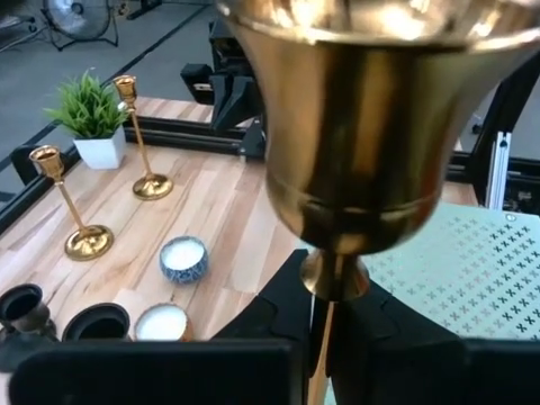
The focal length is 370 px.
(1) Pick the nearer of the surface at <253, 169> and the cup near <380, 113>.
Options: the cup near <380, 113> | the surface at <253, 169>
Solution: the cup near <380, 113>
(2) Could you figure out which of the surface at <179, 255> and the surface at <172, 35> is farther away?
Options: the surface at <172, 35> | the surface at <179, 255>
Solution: the surface at <172, 35>
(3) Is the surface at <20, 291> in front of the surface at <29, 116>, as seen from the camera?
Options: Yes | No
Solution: Yes
